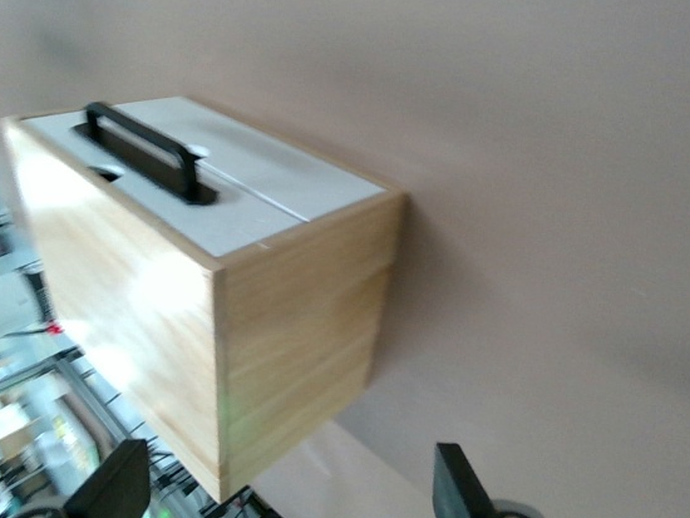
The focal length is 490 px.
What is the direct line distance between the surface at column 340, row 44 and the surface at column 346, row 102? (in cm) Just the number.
4.8
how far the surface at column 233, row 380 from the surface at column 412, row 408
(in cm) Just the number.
23.6
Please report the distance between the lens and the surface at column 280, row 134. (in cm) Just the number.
51.4
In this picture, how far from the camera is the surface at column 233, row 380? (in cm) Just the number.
35.9
